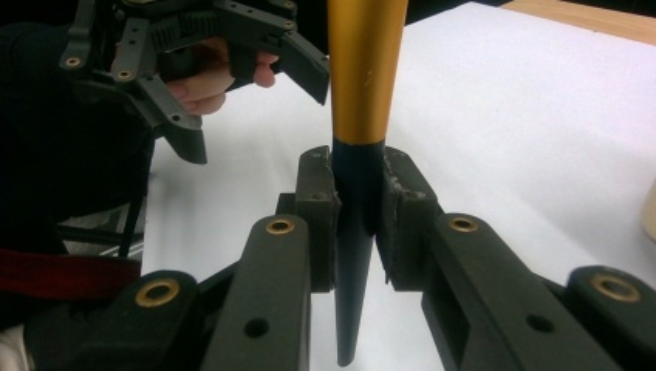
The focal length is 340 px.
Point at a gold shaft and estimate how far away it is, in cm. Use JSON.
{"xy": [365, 20], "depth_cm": 6.6}
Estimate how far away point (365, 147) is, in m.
0.087
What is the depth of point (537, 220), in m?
0.209
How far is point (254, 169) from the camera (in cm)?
32.0
